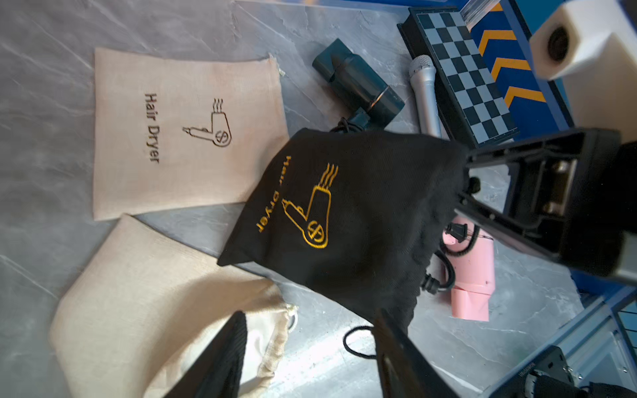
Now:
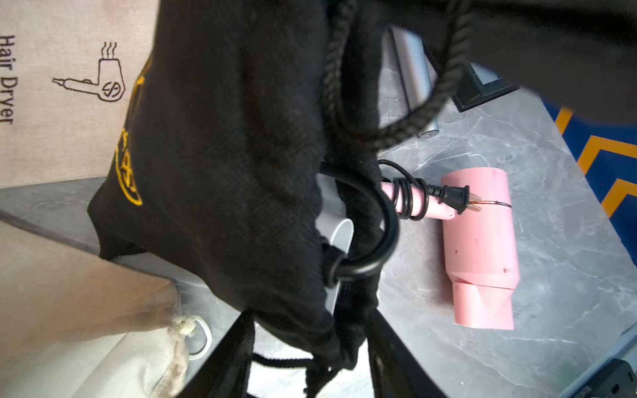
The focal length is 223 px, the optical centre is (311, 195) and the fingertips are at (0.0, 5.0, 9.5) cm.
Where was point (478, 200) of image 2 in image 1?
[472, 234]
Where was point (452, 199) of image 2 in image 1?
[455, 232]
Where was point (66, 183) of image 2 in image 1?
[197, 208]
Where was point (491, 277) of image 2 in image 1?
[477, 286]
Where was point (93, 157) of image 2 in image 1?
[215, 190]
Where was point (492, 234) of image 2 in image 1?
[480, 258]
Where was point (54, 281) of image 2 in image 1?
[198, 277]
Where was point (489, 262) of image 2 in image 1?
[477, 276]
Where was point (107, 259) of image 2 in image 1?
[231, 264]
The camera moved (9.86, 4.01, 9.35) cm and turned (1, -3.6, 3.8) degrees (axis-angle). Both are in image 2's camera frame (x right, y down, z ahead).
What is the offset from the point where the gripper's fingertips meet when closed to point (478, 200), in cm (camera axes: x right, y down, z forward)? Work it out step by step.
Match in image 1: (472, 234)
Lens distortion: small, but non-square pixels can throw off triangulation
Depth by eye: about 23.4 cm
Right of the camera = (x - centre x) * depth / focal length = (478 - 311) * 23.4 / 223 = 17.5 cm
Down from the camera = (y - centre y) * depth / focal length = (200 - 195) * 23.4 / 223 = 0.5 cm
Offset = (right, down, depth) - fingertips = (17.5, 0.5, 23.4) - (0.0, 5.0, 9.5) = (17.5, -4.5, 13.9) cm
If I closed now, would that point be between the fingertips? no
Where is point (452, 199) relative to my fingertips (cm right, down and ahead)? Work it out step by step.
Match in image 1: (455, 232)
Lens distortion: small, but non-square pixels can throw off triangulation
Depth by eye: about 23.1 cm
Right of the camera = (x - centre x) * depth / focal length = (452 - 311) * 23.1 / 223 = 14.6 cm
Down from the camera = (y - centre y) * depth / focal length = (199 - 195) * 23.1 / 223 = 0.4 cm
Offset = (right, down, depth) - fingertips = (14.6, 0.4, 23.1) - (0.0, 5.0, 9.5) = (14.6, -4.6, 13.6) cm
If I closed now, would that point be between the fingertips? no
